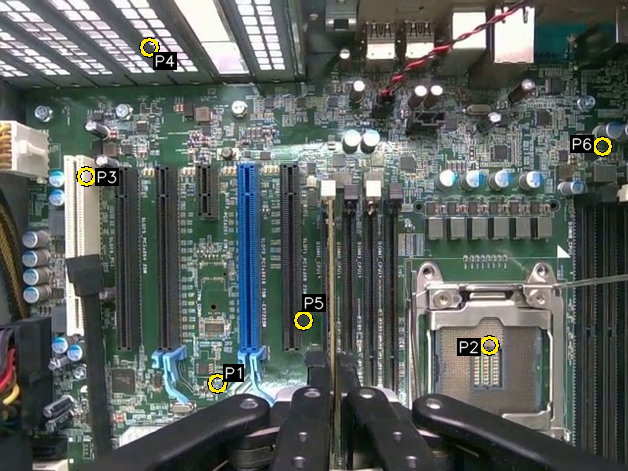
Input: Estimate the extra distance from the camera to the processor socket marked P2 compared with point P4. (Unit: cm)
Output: 3.1 centimeters
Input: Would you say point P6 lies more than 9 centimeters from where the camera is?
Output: Yes
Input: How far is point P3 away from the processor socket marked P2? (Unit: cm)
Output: 21.3 centimeters
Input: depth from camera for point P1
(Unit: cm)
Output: 19.6 centimeters
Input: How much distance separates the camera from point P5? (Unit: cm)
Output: 19.4 centimeters
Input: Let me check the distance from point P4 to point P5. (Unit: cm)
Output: 14.0 centimeters
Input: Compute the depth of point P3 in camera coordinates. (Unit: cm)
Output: 18.5 centimeters
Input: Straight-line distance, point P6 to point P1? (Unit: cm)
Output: 22.7 centimeters
